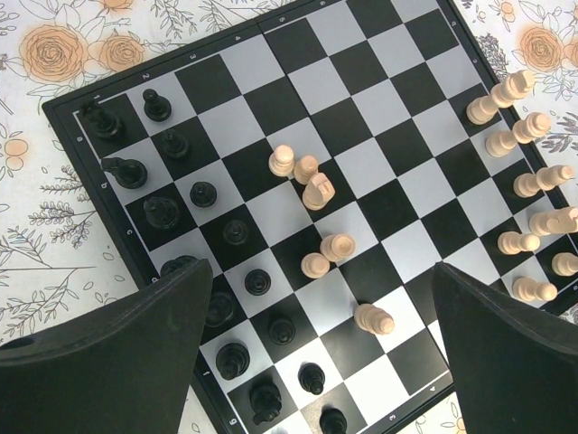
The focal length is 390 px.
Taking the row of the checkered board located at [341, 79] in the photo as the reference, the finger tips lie below it.
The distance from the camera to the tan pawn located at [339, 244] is 8.6 in.
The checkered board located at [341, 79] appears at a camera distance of 10.3 in.
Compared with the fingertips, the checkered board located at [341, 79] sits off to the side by 0.4 in to the right.
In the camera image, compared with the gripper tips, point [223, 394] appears lower.
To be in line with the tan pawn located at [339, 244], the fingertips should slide 0.3 in to the right.
